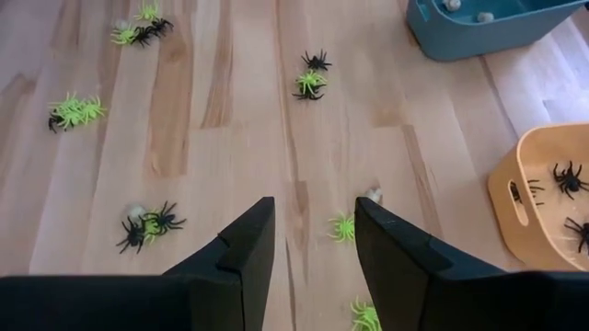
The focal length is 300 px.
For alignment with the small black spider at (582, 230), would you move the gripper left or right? right
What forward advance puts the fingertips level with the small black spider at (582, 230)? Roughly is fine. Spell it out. eleven centimetres
